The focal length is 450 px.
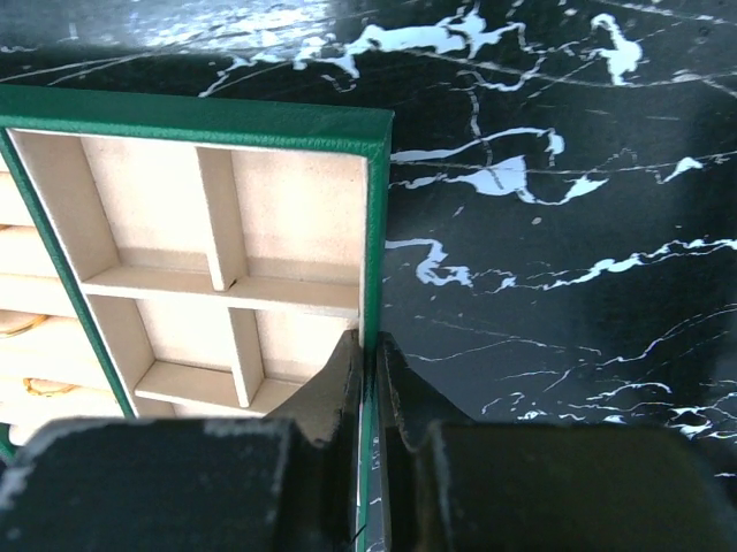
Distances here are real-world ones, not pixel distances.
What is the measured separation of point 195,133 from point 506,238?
11.5cm

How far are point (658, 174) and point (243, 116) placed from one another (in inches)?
5.42

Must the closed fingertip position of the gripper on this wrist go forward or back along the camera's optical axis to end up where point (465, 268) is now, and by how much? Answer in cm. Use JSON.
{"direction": "forward", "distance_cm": 2.8}

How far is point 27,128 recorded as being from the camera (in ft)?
0.335

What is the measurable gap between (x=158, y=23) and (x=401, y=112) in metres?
0.074

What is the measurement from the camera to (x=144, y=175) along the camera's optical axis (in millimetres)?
123

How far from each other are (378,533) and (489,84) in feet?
0.936

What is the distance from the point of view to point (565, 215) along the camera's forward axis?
0.164 meters

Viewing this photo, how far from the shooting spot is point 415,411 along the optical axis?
0.082 m

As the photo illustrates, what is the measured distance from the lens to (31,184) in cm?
11.0

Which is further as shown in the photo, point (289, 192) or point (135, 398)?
point (135, 398)

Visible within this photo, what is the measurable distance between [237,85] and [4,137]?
0.061 meters

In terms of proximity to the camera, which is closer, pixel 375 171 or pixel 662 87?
pixel 375 171

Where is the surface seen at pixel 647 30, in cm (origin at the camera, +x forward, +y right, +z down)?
(12.9, 7.9, -7.2)

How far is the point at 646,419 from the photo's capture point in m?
0.234

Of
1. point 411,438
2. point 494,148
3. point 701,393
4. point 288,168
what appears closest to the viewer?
point 411,438

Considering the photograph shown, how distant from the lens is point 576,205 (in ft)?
0.529

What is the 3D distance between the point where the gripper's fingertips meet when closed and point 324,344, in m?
0.016

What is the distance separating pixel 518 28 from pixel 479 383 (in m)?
0.151

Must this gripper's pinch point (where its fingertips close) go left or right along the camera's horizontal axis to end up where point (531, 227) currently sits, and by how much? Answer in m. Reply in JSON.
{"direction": "right", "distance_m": 0.060}

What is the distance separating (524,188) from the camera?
0.516ft

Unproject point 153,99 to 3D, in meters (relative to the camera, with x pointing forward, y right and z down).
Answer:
(0.117, -0.058, -0.048)

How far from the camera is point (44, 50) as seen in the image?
131 millimetres

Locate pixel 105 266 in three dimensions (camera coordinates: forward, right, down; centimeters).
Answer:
(13.6, -8.1, -0.4)

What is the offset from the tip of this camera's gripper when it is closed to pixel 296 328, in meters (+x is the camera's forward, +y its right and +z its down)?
(0.002, -0.024, -0.003)

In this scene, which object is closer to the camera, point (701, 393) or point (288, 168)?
point (288, 168)

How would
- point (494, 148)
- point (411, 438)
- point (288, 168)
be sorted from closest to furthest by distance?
point (411, 438) < point (288, 168) < point (494, 148)
